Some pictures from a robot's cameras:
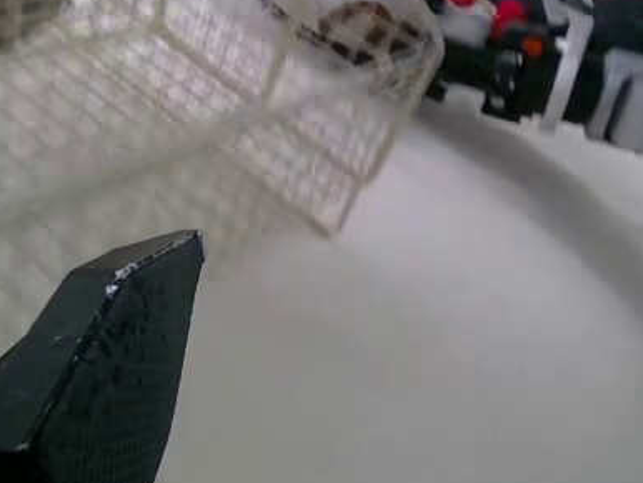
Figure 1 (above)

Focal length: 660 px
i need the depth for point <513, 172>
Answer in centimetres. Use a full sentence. In camera coordinates, point <513, 172> has a depth of 41.7 cm.
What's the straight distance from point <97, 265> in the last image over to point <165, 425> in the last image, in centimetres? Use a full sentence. distance from point <97, 265> in the last image to point <165, 425> in the last image is roughly 2.3 cm
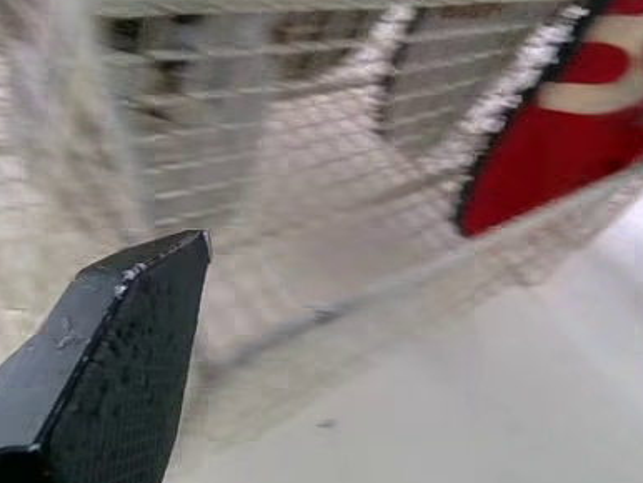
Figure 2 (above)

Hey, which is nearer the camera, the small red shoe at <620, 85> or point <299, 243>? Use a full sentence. Of the small red shoe at <620, 85> and point <299, 243>, the camera is closer to the small red shoe at <620, 85>.
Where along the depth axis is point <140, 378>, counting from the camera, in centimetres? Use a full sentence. Point <140, 378> is at a depth of 7.5 cm.
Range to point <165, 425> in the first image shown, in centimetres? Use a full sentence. Measured from the camera, point <165, 425> in the first image shown is 8.8 cm away.
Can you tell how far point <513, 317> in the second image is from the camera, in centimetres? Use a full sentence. Point <513, 317> in the second image appears at a camera distance of 32.8 cm.
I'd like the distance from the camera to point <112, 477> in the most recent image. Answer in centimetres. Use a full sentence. The z-distance from the camera to point <112, 477> in the most recent image is 6.9 cm.
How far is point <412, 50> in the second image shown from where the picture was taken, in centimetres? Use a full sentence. Judging by eye, point <412, 50> in the second image shown is 26.7 cm from the camera.
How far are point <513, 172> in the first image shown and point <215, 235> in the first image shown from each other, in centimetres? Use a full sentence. The actual distance between point <513, 172> in the first image shown and point <215, 235> in the first image shown is close to 21.9 cm.
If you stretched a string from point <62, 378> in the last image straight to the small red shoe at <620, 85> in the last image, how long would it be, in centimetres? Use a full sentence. Measured point to point, point <62, 378> in the last image and the small red shoe at <620, 85> in the last image are 22.2 cm apart.
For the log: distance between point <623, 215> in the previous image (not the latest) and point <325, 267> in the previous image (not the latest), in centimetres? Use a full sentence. The distance separating point <623, 215> in the previous image (not the latest) and point <325, 267> in the previous image (not the latest) is roughly 24.5 cm.
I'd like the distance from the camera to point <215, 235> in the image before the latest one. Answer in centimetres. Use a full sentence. The distance between the camera and point <215, 235> in the image before the latest one comes out to 28.6 cm.
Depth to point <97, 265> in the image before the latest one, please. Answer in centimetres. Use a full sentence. The range from the camera to point <97, 265> in the image before the latest one is 8.0 cm.
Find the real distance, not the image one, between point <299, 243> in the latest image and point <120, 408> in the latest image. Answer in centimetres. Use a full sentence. The distance of point <299, 243> in the latest image from point <120, 408> in the latest image is about 23.2 cm.
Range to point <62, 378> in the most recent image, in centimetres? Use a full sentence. Judging by eye, point <62, 378> in the most recent image is 6.3 cm from the camera.
